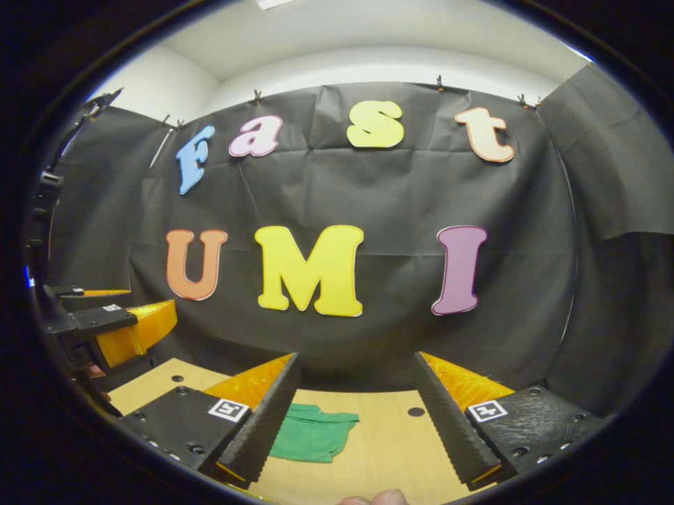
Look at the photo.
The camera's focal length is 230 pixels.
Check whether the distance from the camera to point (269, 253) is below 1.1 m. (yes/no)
yes
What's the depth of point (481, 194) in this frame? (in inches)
24
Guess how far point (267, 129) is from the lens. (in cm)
78
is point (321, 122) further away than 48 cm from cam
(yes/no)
yes
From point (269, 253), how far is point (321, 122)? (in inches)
23
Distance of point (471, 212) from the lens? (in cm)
61
